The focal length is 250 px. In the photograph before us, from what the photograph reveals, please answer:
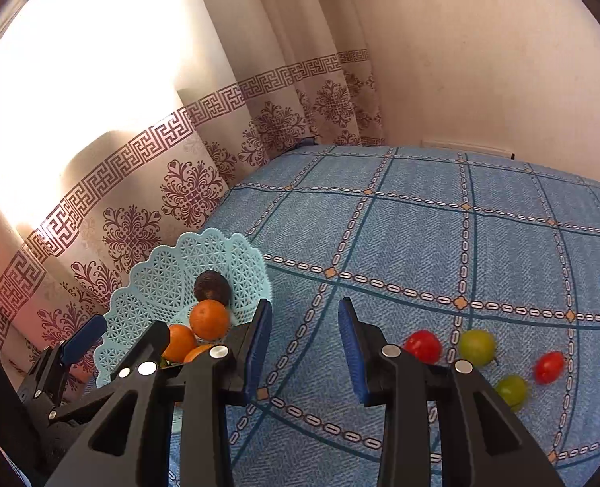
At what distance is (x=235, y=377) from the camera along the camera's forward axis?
2.77 inches

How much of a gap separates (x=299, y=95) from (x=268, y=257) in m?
0.438

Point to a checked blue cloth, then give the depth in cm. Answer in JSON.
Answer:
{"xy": [427, 239], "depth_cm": 23.1}

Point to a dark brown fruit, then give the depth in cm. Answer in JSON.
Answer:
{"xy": [212, 287], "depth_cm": 23.5}

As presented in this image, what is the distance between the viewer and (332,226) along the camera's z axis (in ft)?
0.928

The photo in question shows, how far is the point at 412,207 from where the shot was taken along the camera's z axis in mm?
268

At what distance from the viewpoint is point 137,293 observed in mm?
251

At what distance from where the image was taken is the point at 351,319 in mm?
100

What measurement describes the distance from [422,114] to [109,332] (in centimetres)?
112.3

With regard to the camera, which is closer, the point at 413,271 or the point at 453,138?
the point at 413,271

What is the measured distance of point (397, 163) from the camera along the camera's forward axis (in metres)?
0.352

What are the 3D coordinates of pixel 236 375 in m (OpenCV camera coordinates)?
(-0.021, 0.044, 0.071)

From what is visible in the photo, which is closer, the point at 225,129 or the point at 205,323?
the point at 205,323

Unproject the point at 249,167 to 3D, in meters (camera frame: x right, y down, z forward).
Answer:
(-0.104, -0.155, 0.481)

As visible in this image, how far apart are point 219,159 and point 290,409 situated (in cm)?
48.0

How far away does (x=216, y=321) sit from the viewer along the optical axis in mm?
207

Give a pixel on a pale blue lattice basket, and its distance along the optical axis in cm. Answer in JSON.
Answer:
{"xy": [160, 271], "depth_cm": 27.0}

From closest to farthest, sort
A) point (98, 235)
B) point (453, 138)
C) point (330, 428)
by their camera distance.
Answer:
point (330, 428) < point (98, 235) < point (453, 138)

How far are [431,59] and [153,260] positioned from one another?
40.62 inches

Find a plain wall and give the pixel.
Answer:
[486, 80]

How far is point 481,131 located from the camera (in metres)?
0.691
